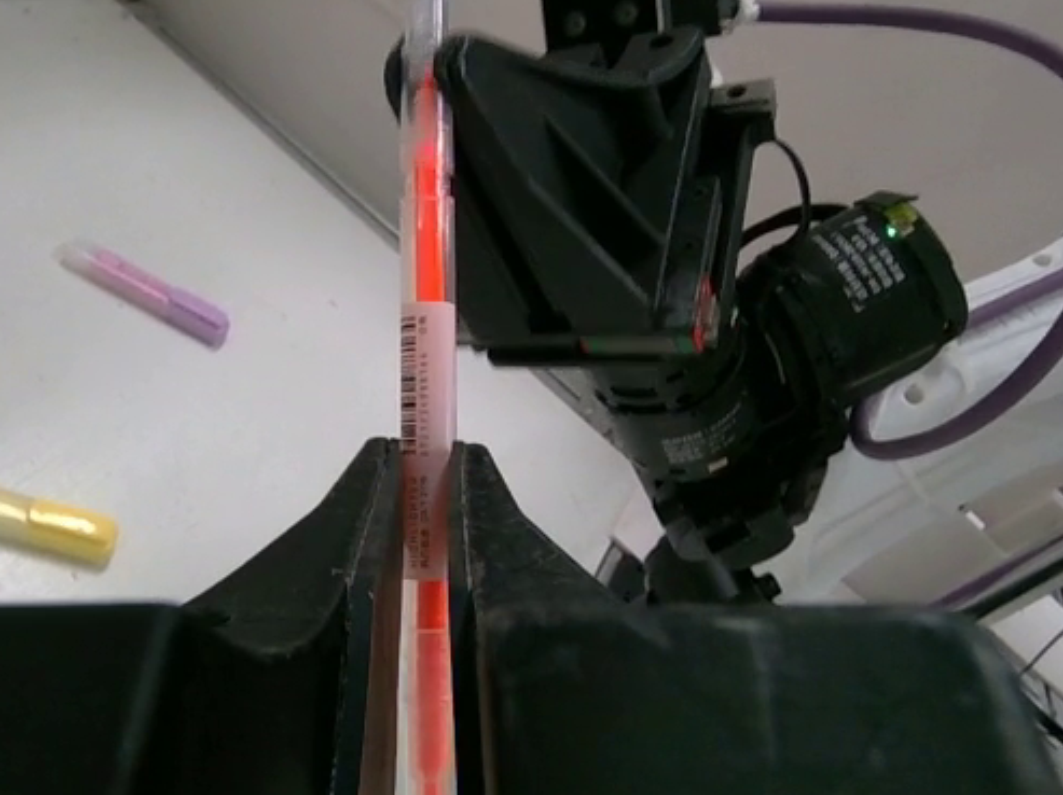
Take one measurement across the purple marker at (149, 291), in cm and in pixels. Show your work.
Actual size ≈ 12.2 cm
Opposite edges: (65, 245), (226, 333)
Apparent size = √((226 − 65)² + (333 − 245)²) = 183 px
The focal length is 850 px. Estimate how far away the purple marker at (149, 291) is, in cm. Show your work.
Depth = focal length × actual size ÷ apparent size = 850 × 12.2 ÷ 183 = 56.7 cm
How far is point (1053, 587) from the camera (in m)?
0.73
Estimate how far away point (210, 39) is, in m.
0.89
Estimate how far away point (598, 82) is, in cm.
19.8
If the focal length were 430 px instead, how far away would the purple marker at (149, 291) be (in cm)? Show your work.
Depth = focal length × actual size ÷ apparent size = 430 × 12.2 ÷ 183 = 28.7 cm
